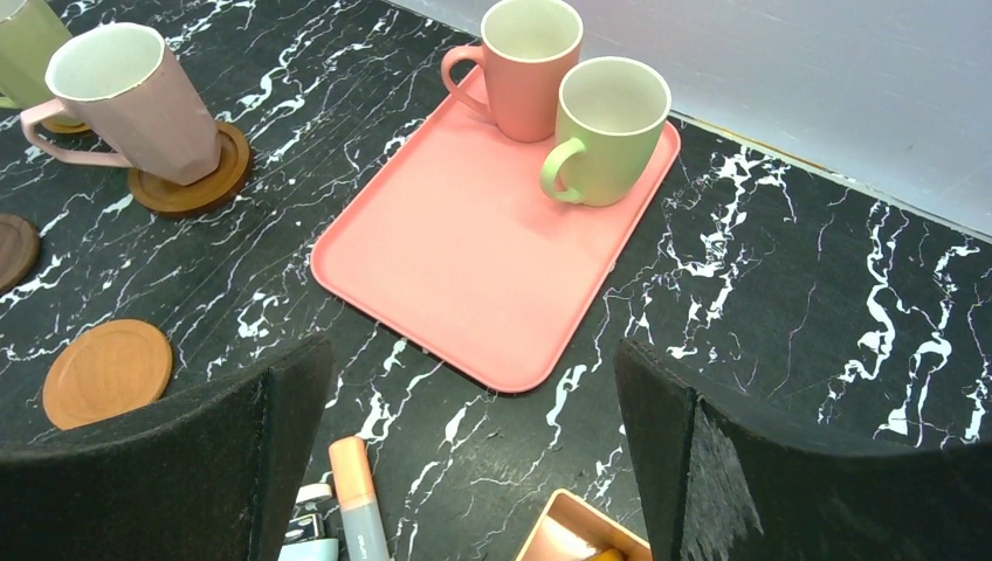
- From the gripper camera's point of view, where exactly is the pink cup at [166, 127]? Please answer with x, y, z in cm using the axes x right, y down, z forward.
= (-25.8, -12.3, 39.3)
